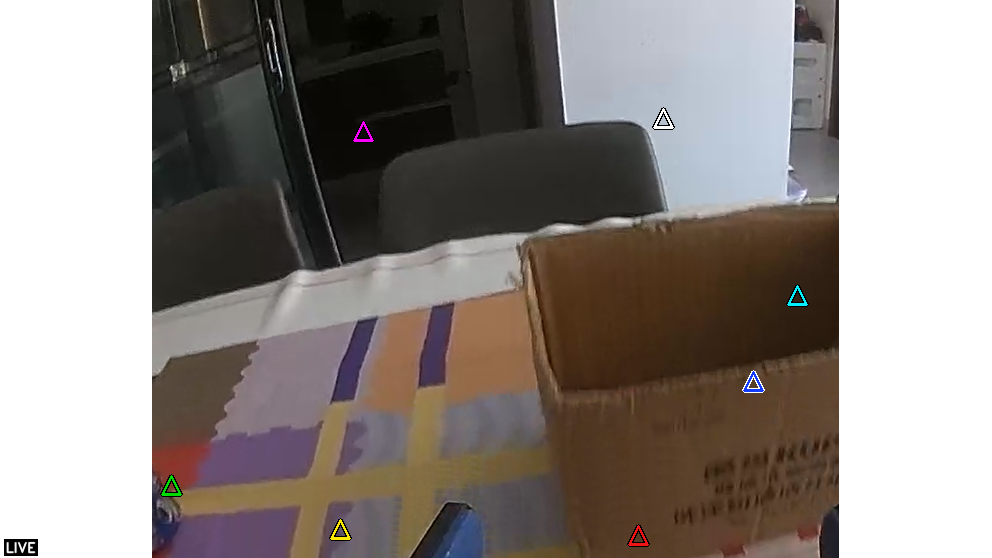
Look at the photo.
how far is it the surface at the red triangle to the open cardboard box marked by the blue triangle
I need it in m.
about 0.113m
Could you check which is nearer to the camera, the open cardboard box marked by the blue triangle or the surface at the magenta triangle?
the open cardboard box marked by the blue triangle
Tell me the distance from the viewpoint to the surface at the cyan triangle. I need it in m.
about 0.363m
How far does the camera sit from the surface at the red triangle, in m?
about 0.272m
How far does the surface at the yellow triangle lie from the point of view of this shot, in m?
about 0.375m
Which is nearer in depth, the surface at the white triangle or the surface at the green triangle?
the surface at the green triangle
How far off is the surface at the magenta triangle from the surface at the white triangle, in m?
about 2.396m
